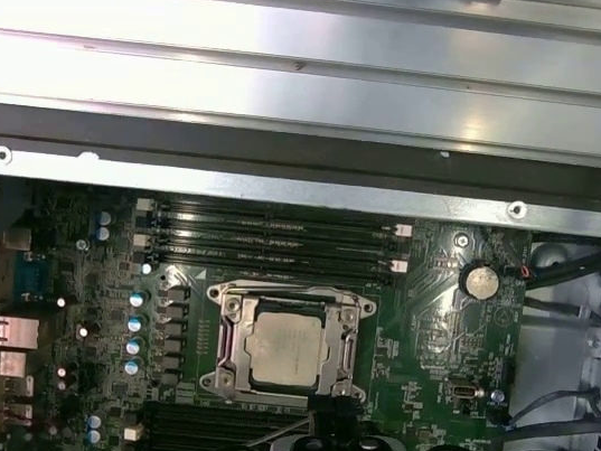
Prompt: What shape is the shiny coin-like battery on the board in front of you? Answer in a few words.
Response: Round

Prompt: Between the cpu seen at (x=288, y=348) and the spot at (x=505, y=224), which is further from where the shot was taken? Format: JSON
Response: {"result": "cpu seen at (x=288, y=348)"}

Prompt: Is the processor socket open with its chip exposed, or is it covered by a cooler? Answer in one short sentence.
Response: The chip is exposed, with no cooler covering it.

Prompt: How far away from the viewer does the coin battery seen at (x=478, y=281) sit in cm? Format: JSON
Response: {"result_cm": 26.6}

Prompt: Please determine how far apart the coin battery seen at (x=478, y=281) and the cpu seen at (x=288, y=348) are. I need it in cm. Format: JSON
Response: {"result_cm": 12.3}

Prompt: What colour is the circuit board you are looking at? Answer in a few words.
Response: Green

